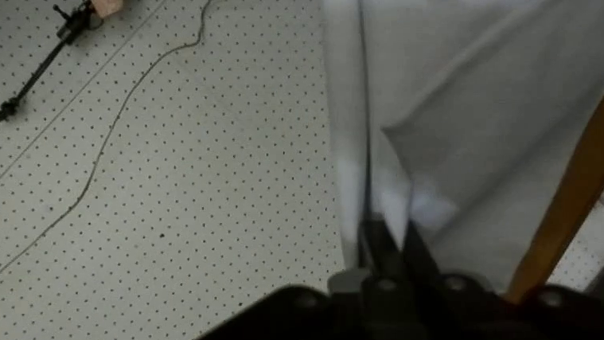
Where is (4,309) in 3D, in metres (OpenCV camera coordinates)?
(-0.633, 0.297, 1.219)

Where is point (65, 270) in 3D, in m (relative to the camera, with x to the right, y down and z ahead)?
(-0.508, 0.216, 1.236)

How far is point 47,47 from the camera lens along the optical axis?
1.186 m

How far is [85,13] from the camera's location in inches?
45.10

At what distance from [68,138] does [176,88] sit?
249mm

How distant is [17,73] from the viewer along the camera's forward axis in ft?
3.877

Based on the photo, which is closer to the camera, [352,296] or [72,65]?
[352,296]

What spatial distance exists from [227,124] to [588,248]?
978 millimetres

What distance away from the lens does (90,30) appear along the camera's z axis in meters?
1.202

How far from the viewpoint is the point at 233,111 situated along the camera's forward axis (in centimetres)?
128.0

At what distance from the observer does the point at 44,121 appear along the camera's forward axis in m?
1.203

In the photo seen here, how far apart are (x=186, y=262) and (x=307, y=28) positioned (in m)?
0.583

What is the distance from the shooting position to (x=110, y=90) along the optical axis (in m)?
1.221

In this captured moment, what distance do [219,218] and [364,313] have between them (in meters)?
1.195

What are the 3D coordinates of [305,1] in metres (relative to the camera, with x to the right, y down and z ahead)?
(0.008, -0.367, 1.285)

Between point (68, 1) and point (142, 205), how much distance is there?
443 mm

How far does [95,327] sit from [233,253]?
1.113 ft

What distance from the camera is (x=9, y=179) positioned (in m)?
1.200

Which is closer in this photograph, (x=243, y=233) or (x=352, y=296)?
(x=352, y=296)

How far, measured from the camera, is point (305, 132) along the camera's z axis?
1.313 meters

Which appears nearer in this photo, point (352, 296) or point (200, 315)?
point (352, 296)
